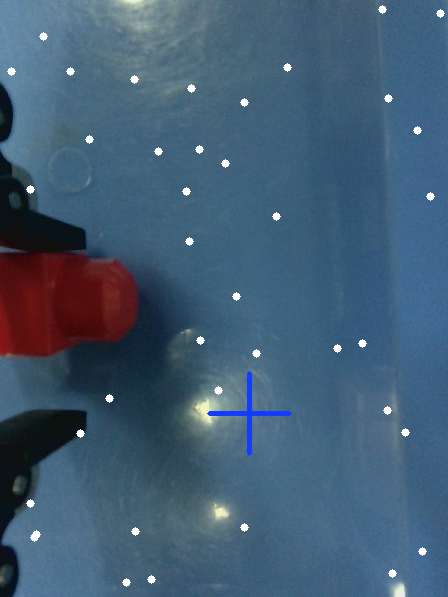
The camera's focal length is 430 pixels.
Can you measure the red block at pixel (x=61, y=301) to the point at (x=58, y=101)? That's roughly 7.6 cm.
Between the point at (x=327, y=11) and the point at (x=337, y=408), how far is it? Somewhere around 13.3 cm.
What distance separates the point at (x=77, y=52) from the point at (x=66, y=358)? Somewhere around 11.0 cm.
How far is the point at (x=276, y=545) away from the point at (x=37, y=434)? approx 9.6 cm
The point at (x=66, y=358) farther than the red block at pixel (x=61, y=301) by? Looks like 3.1 cm.
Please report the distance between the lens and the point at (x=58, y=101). The depth is 15.4 cm.
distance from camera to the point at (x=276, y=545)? Close to 16.0 cm.
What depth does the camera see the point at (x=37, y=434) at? The point at (x=37, y=434) sits about 12.8 cm away.
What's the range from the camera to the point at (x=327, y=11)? It's roughly 14.0 cm from the lens.
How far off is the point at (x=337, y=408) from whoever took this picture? That's 15.2 cm.
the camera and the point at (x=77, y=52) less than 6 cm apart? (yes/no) No
